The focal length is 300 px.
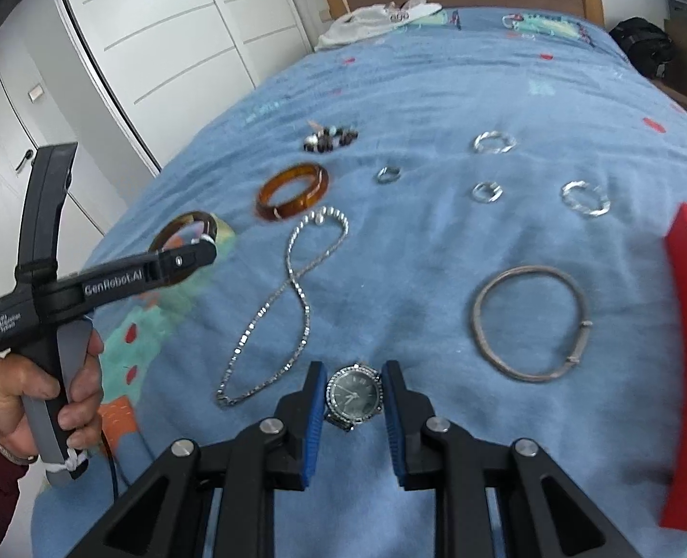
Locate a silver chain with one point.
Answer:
(286, 305)

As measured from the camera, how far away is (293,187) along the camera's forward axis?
0.281 metres

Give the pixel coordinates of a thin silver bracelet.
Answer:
(531, 322)

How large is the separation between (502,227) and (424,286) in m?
0.069

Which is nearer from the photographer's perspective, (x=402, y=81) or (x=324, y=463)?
(x=324, y=463)

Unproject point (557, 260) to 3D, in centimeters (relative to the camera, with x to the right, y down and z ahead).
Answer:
(12.9, -1.2, 14.4)

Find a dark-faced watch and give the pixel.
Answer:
(353,393)

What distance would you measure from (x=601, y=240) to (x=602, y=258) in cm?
1.7

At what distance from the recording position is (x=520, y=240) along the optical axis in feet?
0.532

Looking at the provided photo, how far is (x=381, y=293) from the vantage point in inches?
7.01

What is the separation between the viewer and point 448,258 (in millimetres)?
174

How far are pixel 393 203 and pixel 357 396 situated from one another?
15.5 centimetres

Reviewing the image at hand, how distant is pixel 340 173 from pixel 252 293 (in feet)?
0.456

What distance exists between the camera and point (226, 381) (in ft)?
0.583

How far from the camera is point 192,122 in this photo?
1.017 m

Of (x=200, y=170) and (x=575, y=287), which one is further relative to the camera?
(x=200, y=170)

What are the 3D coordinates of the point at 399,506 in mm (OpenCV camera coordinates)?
(25, 104, 104)

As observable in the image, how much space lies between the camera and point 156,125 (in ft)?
2.868

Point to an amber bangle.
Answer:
[292, 191]

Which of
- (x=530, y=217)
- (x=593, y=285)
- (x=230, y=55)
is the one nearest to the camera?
(x=593, y=285)

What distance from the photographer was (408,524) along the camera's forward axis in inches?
3.84
